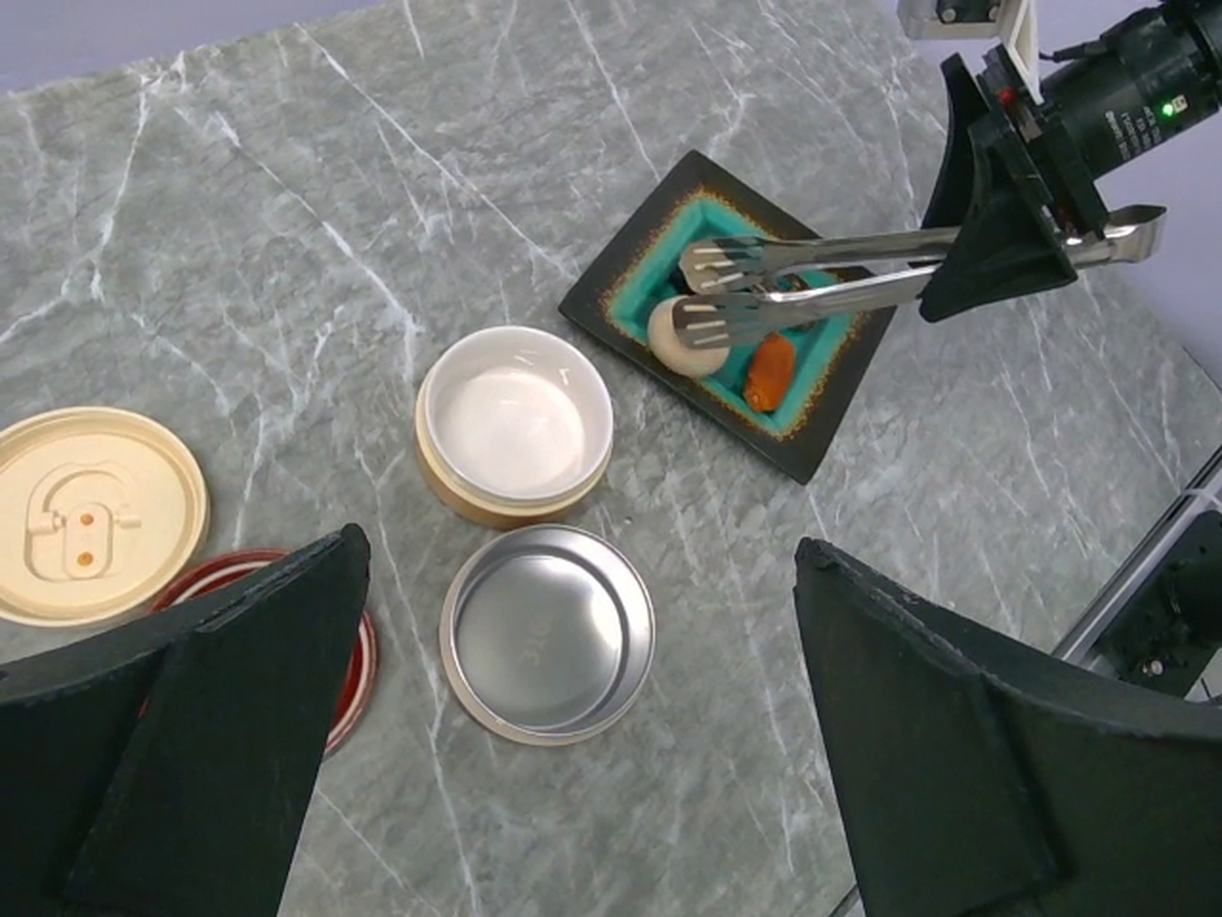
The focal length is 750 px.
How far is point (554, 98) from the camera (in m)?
0.599
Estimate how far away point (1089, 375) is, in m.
0.663
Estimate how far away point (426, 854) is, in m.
0.382
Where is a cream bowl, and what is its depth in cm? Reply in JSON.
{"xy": [520, 421], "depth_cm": 46.7}
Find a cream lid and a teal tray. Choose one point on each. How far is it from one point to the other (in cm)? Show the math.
Cream lid: at (104, 495), depth ≈ 39.4 cm
Teal tray: at (697, 201), depth ≈ 58.0 cm
Difference in the image plane ≈ 40.4 cm
Depth difference = 58.0 - 39.4 = 18.6 cm
Straight-line distance = √(difference in the image plane² + depth difference²) = √(40.4² + 18.6²) = 44.5 cm
